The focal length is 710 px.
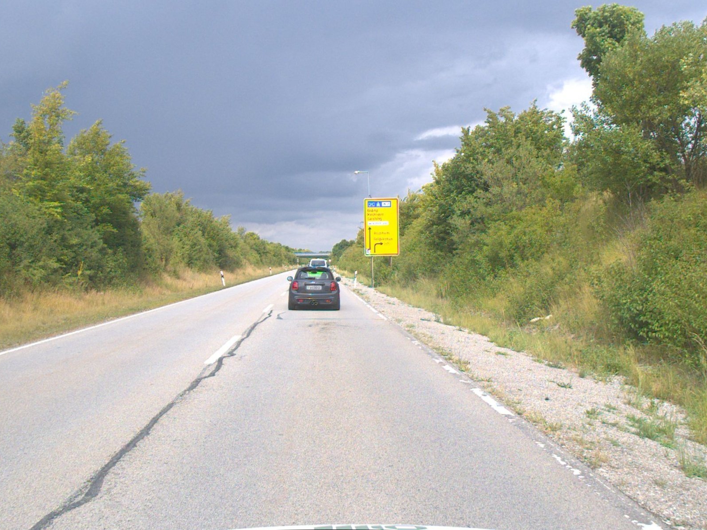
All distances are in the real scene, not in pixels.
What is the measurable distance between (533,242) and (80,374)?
17894mm

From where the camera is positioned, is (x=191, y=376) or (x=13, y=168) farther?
(x=13, y=168)

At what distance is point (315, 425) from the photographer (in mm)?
6735

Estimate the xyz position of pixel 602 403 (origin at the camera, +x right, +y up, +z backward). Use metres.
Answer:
(3.04, -1.61, -8.83)

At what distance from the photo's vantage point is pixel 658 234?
14362 mm

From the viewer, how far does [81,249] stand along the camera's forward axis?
29514mm

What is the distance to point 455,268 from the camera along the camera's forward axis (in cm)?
2954

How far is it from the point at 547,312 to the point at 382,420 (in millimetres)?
13094

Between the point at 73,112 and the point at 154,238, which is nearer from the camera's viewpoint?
the point at 73,112

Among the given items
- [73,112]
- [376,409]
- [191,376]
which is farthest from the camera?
[73,112]

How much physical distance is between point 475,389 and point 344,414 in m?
2.24

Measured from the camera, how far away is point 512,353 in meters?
13.7

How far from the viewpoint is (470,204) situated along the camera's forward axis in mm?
27995

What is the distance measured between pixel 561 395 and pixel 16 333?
457 inches

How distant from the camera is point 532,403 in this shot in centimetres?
798

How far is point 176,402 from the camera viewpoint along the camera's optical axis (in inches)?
305

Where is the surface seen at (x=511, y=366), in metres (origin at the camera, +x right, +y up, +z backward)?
(2.52, -1.53, -11.44)

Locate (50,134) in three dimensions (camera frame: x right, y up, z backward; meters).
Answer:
(-12.24, 5.04, -28.43)

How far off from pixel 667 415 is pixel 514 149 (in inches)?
815

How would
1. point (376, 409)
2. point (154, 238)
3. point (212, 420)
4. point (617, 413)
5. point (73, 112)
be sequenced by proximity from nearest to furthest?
1. point (212, 420)
2. point (376, 409)
3. point (617, 413)
4. point (73, 112)
5. point (154, 238)

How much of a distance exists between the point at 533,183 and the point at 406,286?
14.9m

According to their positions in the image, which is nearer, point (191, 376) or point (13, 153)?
point (191, 376)

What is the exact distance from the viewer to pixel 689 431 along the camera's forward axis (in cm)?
790
